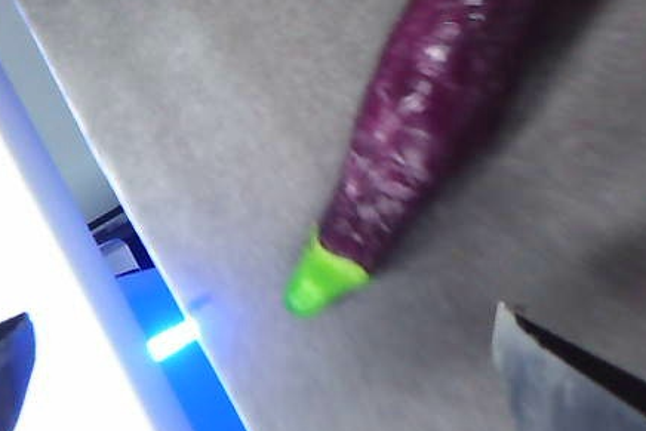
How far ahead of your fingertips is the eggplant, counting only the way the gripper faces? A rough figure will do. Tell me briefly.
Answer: 5 cm more.
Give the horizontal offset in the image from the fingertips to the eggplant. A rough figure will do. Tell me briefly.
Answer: Something like 4 cm to the right.
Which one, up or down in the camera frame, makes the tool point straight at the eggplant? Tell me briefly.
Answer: Up in the wrist-cam view.
